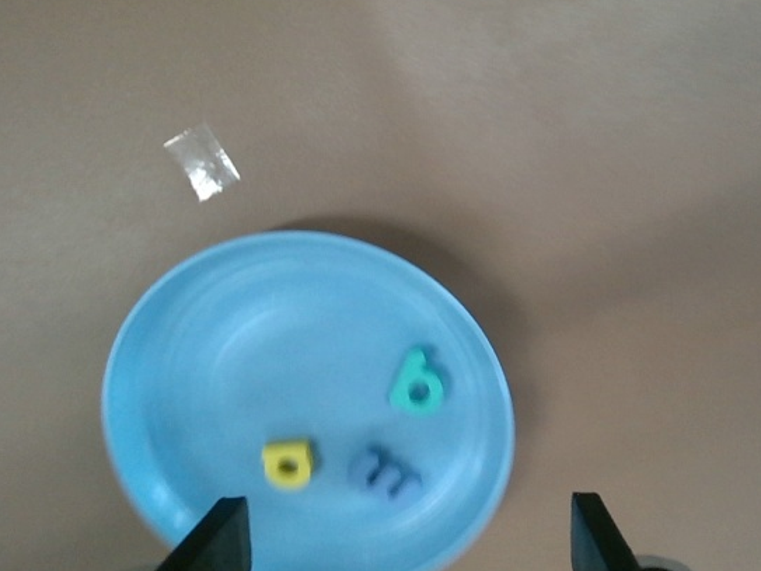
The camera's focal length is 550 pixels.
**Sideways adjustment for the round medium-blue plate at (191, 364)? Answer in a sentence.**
The side-to-side move that centers the gripper on the round medium-blue plate is 118 millimetres left.

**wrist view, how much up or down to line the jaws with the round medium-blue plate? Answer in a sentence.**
From the hand camera's perspective, the round medium-blue plate is offset from the gripper centerline by 20 millimetres up.

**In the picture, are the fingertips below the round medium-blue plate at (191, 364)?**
Yes.

